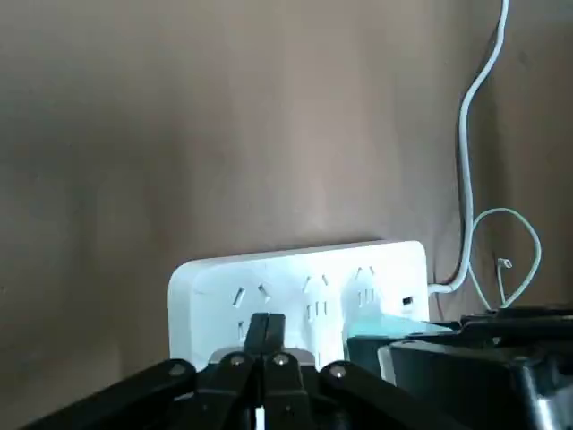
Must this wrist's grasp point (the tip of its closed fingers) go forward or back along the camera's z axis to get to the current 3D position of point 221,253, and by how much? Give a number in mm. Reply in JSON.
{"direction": "forward", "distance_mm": 25}

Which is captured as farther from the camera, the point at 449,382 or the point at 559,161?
the point at 559,161

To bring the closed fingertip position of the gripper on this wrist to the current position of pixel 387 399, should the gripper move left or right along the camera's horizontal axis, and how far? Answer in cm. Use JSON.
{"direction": "right", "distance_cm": 3.4}

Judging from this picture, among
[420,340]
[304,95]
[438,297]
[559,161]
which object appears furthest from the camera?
[559,161]

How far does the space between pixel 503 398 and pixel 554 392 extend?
0.052ft

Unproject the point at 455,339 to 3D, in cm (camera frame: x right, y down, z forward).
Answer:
(7.7, 5.5, 15.8)

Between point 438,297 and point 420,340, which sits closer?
point 420,340

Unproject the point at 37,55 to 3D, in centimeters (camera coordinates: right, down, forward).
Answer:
(-9.8, -6.4, 13.5)

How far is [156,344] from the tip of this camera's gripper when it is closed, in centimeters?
5.2

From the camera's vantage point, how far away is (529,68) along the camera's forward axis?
20.97 inches

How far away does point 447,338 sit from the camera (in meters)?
0.160

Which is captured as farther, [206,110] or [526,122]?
[526,122]

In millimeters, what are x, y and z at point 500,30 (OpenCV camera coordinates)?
(278, -248, 452)

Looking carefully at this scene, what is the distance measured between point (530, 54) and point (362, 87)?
450 millimetres

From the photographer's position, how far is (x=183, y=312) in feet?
0.479

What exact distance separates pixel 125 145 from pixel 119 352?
90 mm

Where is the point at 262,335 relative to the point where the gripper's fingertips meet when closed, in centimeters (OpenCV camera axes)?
(-0.1, -0.8, -2.8)

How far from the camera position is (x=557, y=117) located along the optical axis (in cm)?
62.0

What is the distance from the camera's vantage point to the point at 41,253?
0.132 metres

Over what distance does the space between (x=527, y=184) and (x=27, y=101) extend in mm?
573

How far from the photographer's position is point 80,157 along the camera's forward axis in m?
0.142

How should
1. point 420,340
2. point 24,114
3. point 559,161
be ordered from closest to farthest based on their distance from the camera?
point 24,114, point 420,340, point 559,161

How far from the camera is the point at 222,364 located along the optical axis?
10.6cm

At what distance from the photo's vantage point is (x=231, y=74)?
19.1cm

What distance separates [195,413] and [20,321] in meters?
0.093

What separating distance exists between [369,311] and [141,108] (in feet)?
0.541

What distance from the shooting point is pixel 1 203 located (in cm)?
12.6
